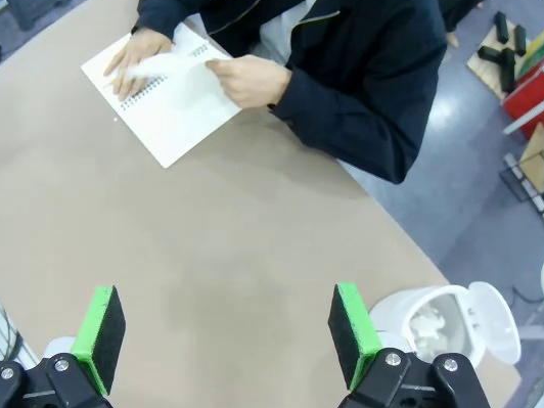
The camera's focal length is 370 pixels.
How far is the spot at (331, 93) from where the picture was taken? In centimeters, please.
~53.2 cm.
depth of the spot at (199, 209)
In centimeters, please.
~57.3 cm.
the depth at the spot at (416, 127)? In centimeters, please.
~54.6 cm.
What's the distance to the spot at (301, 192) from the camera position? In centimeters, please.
~59.9 cm.
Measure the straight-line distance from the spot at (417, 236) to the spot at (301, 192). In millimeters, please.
~1169 mm.
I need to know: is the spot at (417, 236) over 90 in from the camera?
No.
